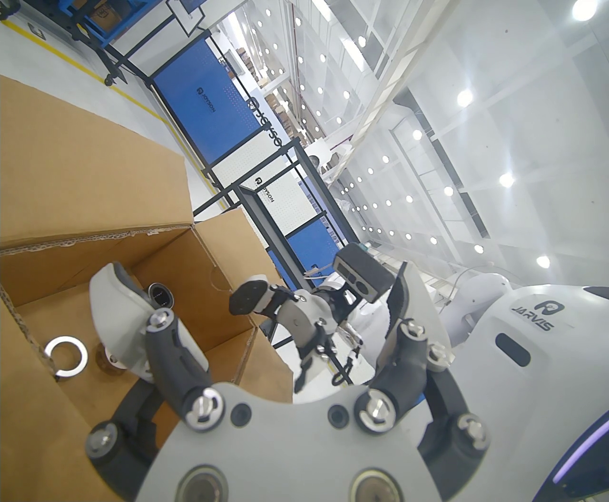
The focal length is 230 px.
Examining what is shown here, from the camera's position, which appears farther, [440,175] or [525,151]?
[440,175]

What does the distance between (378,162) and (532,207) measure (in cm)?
362.0

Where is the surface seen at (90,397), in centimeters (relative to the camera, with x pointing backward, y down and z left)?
(-26.2, 17.6, 24.9)

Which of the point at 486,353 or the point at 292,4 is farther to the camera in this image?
the point at 292,4

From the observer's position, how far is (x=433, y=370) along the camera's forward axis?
7.5 centimetres

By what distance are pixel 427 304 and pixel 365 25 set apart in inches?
242.58

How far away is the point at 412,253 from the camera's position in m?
6.669

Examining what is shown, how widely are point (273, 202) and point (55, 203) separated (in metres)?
2.944

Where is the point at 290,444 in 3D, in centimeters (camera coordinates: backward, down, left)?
(-5.1, 4.4, 0.0)

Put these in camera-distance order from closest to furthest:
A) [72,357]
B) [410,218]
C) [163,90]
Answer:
[72,357] → [163,90] → [410,218]

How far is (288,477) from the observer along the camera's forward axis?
4.5 cm

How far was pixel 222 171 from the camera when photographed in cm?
311.7

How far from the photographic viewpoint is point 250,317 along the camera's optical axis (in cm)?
43.7

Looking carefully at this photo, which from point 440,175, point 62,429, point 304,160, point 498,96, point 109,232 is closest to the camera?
point 62,429

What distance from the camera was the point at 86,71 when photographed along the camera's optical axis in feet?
5.717

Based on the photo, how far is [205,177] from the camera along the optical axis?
306.1cm

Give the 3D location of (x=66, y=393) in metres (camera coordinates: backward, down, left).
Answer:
(-0.241, 0.161, 0.261)

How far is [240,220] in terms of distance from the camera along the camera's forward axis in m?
0.494

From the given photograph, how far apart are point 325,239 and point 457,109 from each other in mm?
3988

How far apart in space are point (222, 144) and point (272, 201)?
101.5 centimetres

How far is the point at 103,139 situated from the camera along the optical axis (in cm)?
22.7

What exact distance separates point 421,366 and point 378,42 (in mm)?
6218

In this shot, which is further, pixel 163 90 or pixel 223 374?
pixel 163 90
